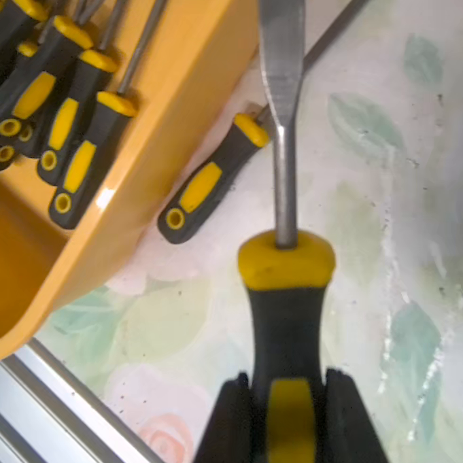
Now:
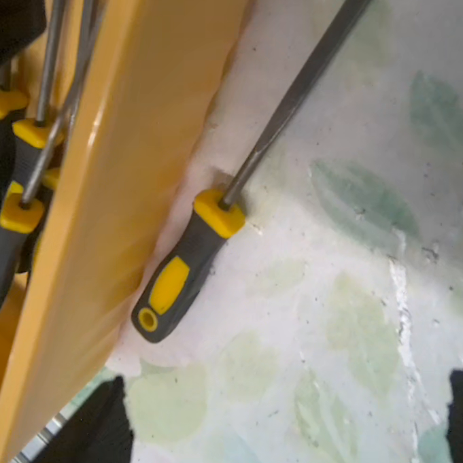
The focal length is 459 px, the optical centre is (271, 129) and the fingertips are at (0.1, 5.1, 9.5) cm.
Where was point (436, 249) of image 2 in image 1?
[416, 159]
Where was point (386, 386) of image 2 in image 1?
[369, 275]
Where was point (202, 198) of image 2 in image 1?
[241, 116]
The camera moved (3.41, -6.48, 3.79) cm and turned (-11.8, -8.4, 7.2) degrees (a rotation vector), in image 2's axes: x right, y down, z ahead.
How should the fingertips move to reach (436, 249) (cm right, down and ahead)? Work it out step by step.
In image 1: (416, 159)
Lens distortion: small
With the camera's turn undone = (416, 159) rotated by (11.8, 8.4, -7.2) degrees = (493, 39)
Parallax in y = 39 − 249 = -210 px
Pixels from centre = 39 − 129 = -90 px
Depth = (focal length × move down − pixels from centre × move ahead) ÷ parallax = (459 × (-6.48) − (-90) × 3.79) ÷ (-210) = (-2974.32 − (-341.1)) ÷ (-210) = -2633.22 ÷ (-210) = 12.5 cm
Right of the camera ≈ 4.5 cm
Down from the camera ≈ 3.0 cm
Offset = (right, down, depth) − fingertips = (4.5, 3.0, 12.5) − (0.1, 5.1, 9.5) = (4.4, -2.1, 3.0) cm
Would the fingertips close on that exact spot? no
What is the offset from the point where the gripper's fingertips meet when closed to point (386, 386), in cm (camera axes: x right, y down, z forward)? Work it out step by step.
In image 1: (369, 275)
Lens distortion: small
With the camera's turn undone = (369, 275) rotated by (11.8, 8.4, -7.2) degrees = (449, 163)
Parallax in y = 163 − 386 = -223 px
Pixels from centre = 163 − 129 = 34 px
Depth = (focal length × move down − pixels from centre × move ahead) ÷ parallax = (459 × (-6.48) − 34 × 3.79) ÷ (-223) = (-2974.32 − 128.86) ÷ (-223) = -3103.18 ÷ (-223) = 13.9 cm
Right of the camera ≈ 3.5 cm
Down from the camera ≈ 7.2 cm
Offset = (right, down, depth) − fingertips = (3.5, 7.2, 13.9) − (0.1, 5.1, 9.5) = (3.4, 2.1, 4.4) cm
Would the fingertips close on that exact spot? no
